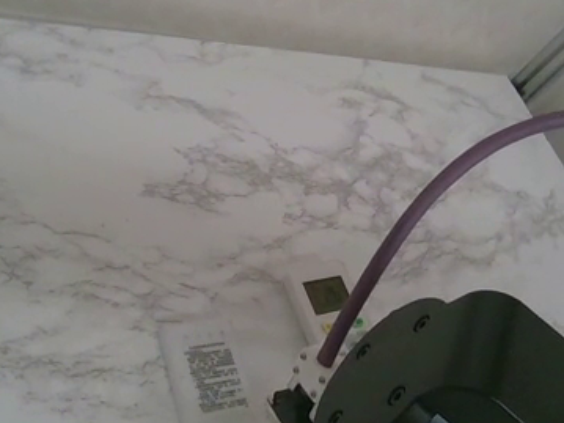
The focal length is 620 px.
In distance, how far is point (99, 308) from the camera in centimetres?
38.4

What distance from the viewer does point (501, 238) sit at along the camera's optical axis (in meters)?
0.625

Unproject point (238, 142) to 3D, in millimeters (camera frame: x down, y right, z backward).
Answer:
(-58, -38, -526)

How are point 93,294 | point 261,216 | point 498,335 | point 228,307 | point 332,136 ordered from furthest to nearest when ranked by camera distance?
point 332,136 > point 261,216 > point 228,307 > point 93,294 > point 498,335

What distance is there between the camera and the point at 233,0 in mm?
577

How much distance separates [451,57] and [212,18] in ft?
1.098

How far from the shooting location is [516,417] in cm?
14.4

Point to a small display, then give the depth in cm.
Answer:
(324, 293), 45.6 cm

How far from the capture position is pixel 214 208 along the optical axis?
1.555ft

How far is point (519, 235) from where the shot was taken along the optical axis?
643 millimetres

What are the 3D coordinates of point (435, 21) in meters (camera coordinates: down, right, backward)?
(-0.214, 0.173, -0.705)

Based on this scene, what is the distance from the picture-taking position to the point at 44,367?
0.348 meters

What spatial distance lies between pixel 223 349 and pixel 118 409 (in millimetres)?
74

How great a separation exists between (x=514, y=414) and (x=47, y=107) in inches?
15.93

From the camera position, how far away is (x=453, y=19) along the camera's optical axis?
713 millimetres

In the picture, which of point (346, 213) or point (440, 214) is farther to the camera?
point (440, 214)

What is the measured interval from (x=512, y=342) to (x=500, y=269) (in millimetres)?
467

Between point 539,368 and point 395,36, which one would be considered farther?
point 395,36
